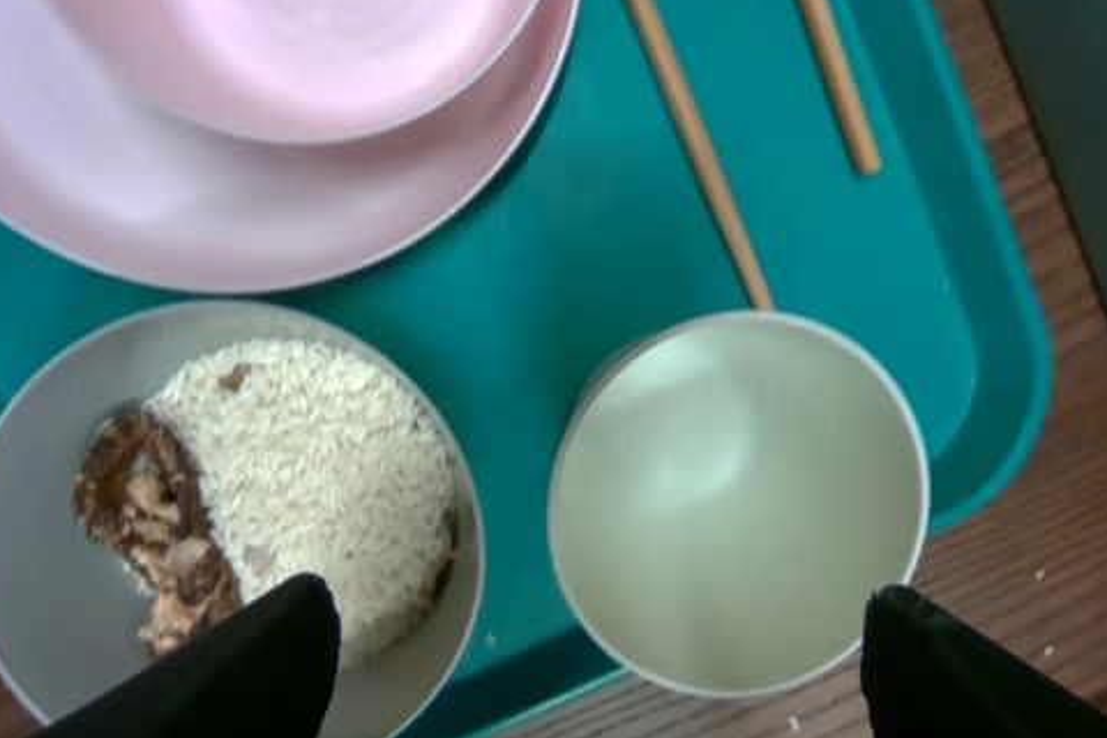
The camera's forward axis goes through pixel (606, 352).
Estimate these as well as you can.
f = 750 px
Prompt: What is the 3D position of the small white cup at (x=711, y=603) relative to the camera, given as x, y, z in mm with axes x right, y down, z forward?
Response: 23, 53, 159

